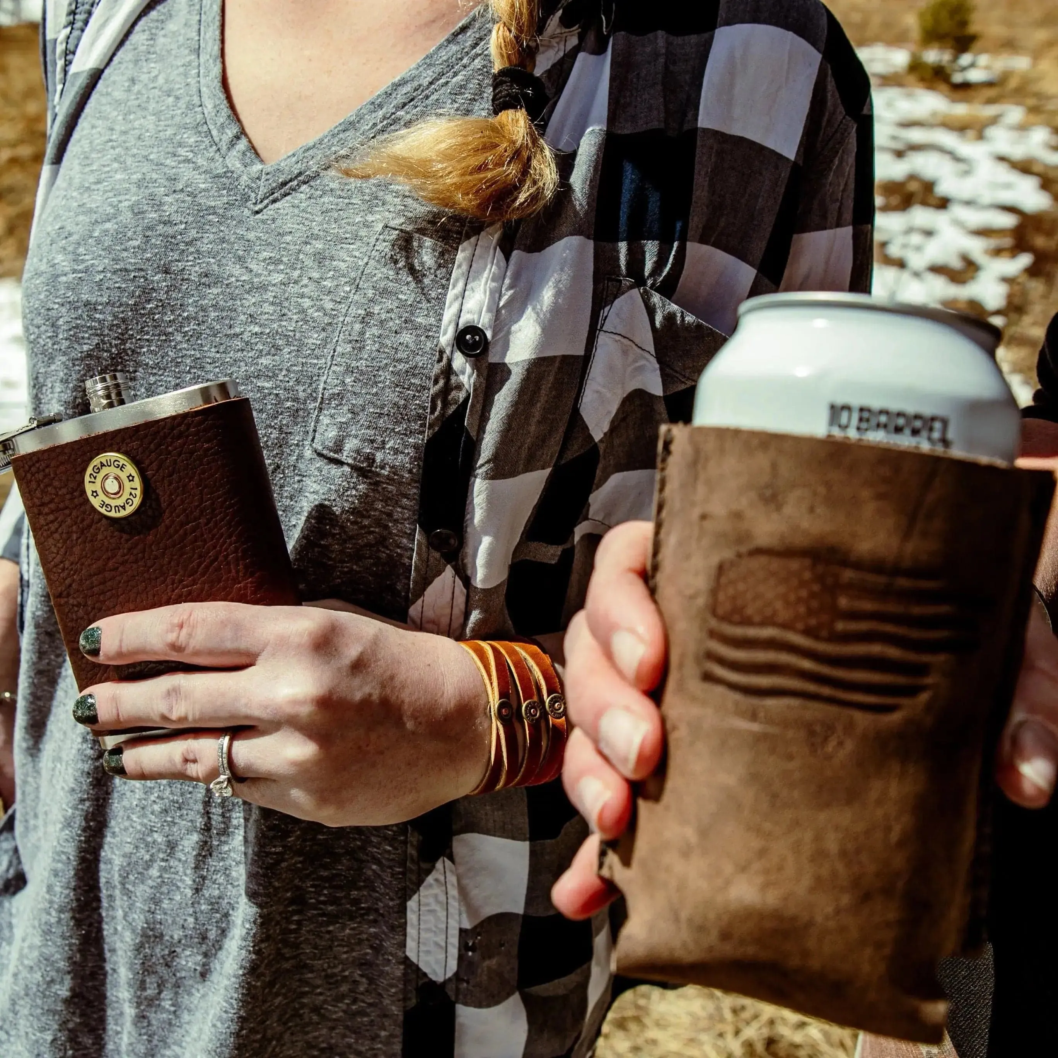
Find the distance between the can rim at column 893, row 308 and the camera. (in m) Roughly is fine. Approximately 0.34 m.
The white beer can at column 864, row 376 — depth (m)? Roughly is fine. About 0.33 m from the camera.
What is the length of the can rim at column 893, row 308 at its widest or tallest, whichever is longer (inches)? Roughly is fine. It's 2 in long.
